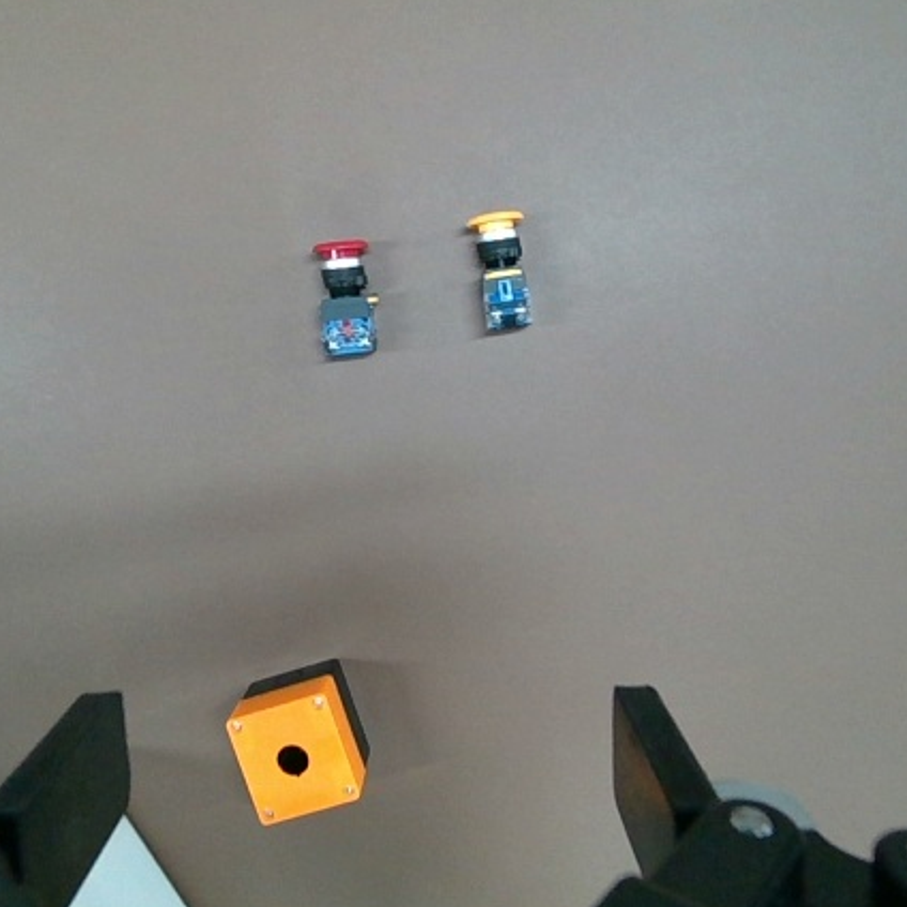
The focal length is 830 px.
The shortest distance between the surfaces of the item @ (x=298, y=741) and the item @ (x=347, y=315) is 22.0 cm.
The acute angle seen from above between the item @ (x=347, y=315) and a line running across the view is 85 degrees.
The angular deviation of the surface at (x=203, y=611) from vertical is 90 degrees.
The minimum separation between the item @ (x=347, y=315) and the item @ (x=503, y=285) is 7.1 cm.
